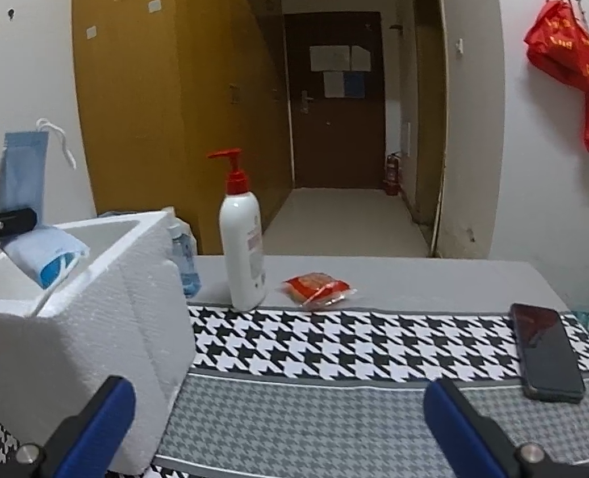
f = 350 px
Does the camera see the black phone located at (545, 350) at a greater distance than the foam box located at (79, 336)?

yes

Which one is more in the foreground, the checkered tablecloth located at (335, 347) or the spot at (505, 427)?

spot at (505, 427)

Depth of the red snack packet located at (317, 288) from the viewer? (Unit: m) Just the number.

0.431

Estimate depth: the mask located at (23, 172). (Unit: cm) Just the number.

19.9

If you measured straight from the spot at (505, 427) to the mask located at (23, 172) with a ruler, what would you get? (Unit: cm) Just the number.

44.7

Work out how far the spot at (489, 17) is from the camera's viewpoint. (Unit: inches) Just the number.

39.8

